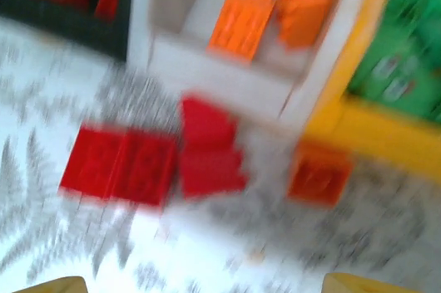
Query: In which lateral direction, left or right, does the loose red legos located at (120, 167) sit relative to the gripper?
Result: The loose red legos located at (120, 167) is positioned to the gripper's left.
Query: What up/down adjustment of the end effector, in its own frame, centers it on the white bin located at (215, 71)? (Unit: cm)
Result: The gripper's vertical error to the white bin located at (215, 71), expressed in its own frame, is 4.0 centimeters up.
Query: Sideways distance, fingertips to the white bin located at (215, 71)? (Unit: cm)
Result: The TCP must translate sideways to align with the white bin located at (215, 71), by 0.9 centimeters right.
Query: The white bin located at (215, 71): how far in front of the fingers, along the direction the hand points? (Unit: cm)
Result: Depth-wise, along the approach, the white bin located at (215, 71) lies in front of the fingers by 13.6 centimeters.
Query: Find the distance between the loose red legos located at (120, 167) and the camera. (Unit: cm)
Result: The camera sees the loose red legos located at (120, 167) at a depth of 20.6 centimeters.
